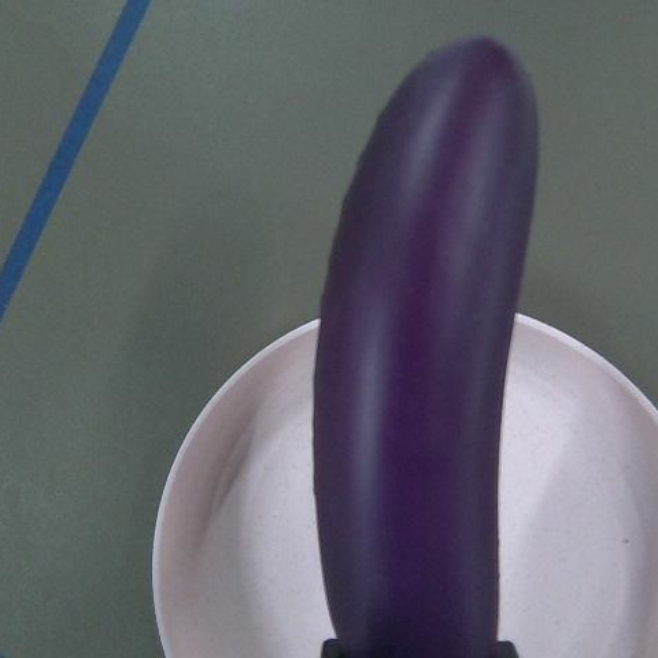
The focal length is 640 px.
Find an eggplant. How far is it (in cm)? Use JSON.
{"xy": [421, 291], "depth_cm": 11.7}
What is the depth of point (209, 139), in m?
0.268
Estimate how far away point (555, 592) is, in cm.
23.9
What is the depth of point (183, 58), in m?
0.271
